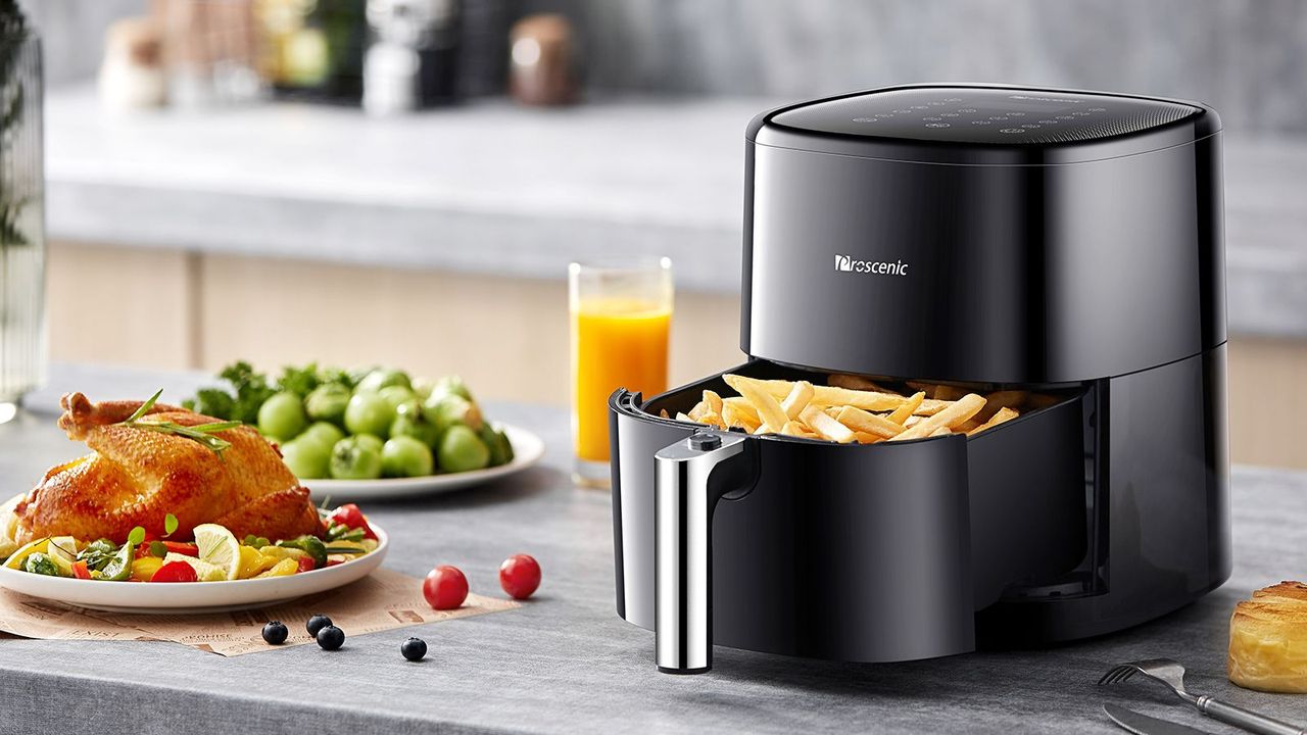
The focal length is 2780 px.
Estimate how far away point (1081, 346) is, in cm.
150.2
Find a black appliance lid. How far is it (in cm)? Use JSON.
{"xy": [983, 124], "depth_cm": 153.5}
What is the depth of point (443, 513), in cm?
181.1
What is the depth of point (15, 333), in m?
2.022
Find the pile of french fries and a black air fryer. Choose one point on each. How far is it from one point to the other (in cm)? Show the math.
Pile of french fries: pixel (851, 410), depth ~ 146.8 cm
Black air fryer: pixel (965, 310), depth ~ 149.4 cm
Gap in the image plane ~ 8.3 cm
Depth gap = 149.4 - 146.8 = 2.6 cm
Straight-line distance = sqrt(gap in the image plane**2 + depth gap**2) = sqrt(8.3**2 + 2.6**2) = 8.7 cm
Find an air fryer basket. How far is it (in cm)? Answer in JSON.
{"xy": [866, 525], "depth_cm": 141.9}
